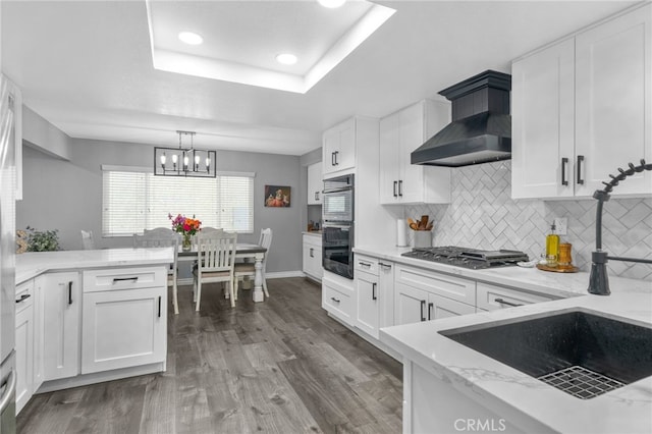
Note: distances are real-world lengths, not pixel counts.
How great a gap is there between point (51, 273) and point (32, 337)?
0.41m

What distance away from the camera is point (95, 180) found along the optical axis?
5312 mm

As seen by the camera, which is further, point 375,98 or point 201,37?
point 375,98

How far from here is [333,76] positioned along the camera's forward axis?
8.35 ft

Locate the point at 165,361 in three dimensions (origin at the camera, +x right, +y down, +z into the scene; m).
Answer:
(-1.23, 1.11, 2.65)

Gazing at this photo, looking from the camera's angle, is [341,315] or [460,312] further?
[341,315]

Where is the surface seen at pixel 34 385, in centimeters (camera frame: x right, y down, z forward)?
(-182, 105, 216)

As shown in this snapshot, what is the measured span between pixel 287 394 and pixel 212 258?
2.48 metres

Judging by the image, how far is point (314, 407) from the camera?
2160 millimetres

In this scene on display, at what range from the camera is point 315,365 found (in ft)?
9.05

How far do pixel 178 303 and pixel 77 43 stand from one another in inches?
136

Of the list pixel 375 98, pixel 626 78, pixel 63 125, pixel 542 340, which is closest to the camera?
pixel 542 340

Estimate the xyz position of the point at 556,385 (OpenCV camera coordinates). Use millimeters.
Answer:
(674, 492, 1010)

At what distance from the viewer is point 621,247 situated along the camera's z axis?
193 centimetres

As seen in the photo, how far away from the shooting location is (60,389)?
2.37m

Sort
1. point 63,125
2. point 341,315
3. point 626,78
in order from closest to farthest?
point 626,78 → point 341,315 → point 63,125

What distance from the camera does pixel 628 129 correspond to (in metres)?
1.64

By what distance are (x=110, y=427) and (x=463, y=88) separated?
3.18 metres

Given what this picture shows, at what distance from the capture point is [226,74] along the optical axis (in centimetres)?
265

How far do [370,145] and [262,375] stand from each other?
2.37m

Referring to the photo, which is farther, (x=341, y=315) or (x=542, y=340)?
(x=341, y=315)

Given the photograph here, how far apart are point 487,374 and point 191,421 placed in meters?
1.93

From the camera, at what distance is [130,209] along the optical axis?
5555 millimetres
